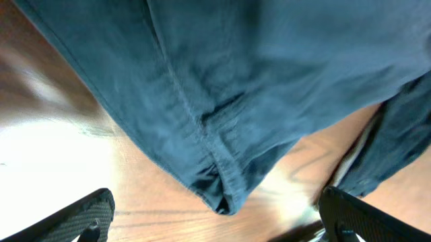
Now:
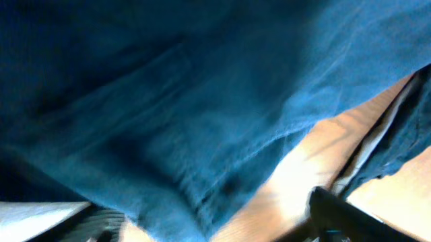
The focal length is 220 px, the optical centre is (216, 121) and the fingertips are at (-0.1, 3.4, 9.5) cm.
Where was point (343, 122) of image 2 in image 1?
[323, 143]
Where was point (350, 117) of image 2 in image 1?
[329, 140]
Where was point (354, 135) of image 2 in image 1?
[333, 155]
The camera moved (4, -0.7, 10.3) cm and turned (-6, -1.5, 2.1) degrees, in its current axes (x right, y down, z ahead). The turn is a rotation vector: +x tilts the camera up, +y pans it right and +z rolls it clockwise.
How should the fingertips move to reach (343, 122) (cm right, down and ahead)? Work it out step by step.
Match in image 1: (323, 143)
Lens distortion: small
Without the rotation = (323, 143) rotated by (6, 1.5, -2.1) degrees = (330, 116)
Shift in x = 330 − 343 = -13 px
Pixels from centre = 330 − 216 = 114 px
Depth = (focal length × move right − pixels from centre × move ahead) / shift = (220 × 4 − 114 × 10.3) / (-13) = (880 − 1174.2) / (-13) = -294.2 / (-13) = 22.6 cm
Right of the camera = (x − centre x) × depth / focal length = (343 − 216) × 22.6 / 220 = 13.0 cm
Down from the camera = (y − centre y) × depth / focal length = (122 − 121) × 22.6 / 220 = 0.1 cm
Offset = (right, down, depth) − fingertips = (13.0, 0.1, 22.6) − (-0.1, 3.4, 9.5) = (13.1, -3.3, 13.1) cm
Would the fingertips close on that exact spot? no
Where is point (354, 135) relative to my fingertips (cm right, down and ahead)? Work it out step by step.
Match in image 1: (333, 155)
Lens distortion: small, but the parallax is too slight for a reliable depth
Estimated depth ≈ 28.7 cm
Right of the camera ≈ 18.2 cm
Down from the camera ≈ 1.8 cm
Offset = (right, down, depth) − fingertips = (18.2, 1.8, 28.7) − (-0.1, 3.4, 9.5) = (18.3, -1.6, 19.2) cm
Would the fingertips close on that exact spot? no
